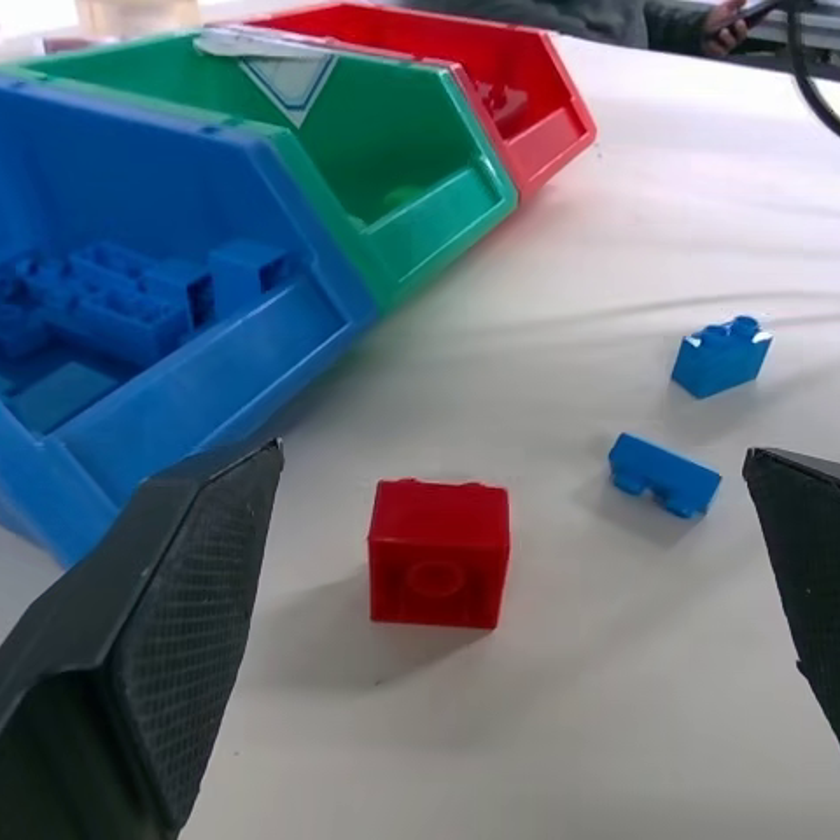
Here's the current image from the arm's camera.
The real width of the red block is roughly 31mm.
